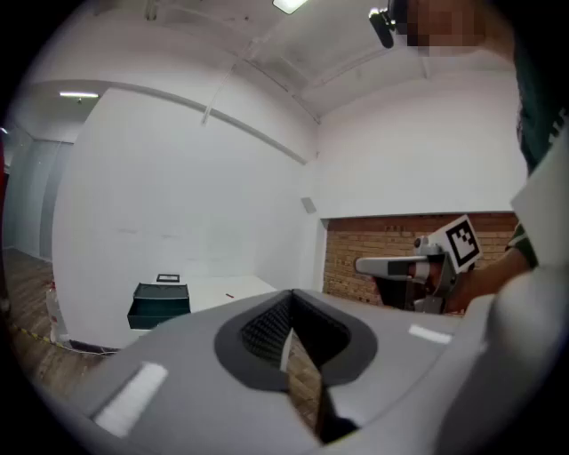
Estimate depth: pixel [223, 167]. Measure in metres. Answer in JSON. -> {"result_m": 1.006}
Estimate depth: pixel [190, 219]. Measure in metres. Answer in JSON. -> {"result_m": 0.850}
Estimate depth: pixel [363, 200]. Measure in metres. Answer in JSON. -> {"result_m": 1.238}
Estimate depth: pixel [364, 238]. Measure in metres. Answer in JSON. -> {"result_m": 1.314}
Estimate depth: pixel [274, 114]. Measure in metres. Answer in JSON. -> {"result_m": 1.274}
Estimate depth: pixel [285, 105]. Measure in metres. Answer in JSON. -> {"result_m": 1.388}
